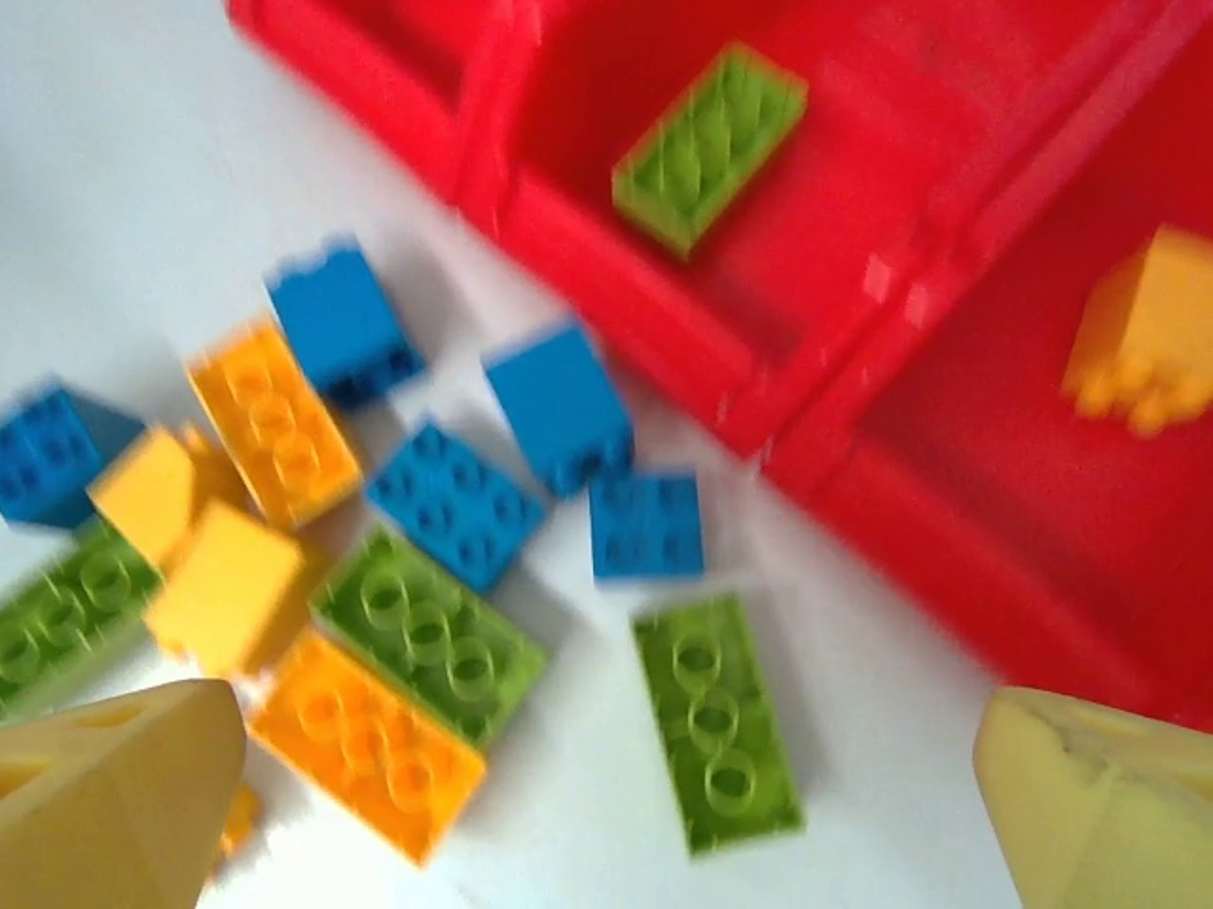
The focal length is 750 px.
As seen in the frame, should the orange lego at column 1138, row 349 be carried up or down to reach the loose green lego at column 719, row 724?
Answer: Down.
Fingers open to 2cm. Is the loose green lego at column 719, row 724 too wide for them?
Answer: Yes.
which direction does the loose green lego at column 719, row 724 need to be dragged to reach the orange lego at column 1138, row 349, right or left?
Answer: Right.
